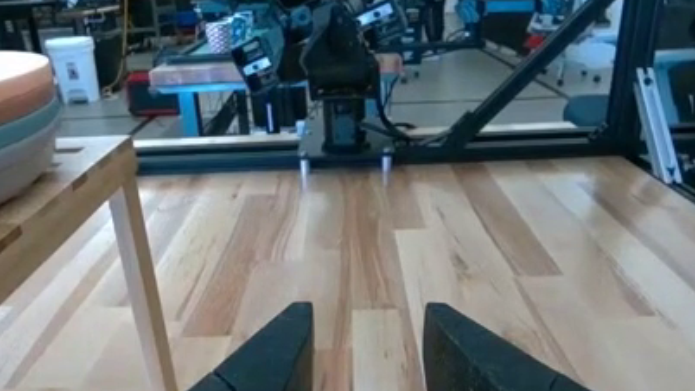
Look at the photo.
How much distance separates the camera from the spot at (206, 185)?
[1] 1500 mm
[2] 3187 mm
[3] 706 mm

3

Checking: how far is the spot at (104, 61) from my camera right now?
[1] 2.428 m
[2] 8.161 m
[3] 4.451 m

3

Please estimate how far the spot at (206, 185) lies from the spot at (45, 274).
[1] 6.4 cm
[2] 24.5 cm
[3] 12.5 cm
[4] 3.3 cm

2

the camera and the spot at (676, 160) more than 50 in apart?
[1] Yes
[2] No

2

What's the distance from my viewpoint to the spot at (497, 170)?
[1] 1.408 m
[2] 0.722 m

2

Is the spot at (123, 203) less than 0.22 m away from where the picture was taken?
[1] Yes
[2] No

2

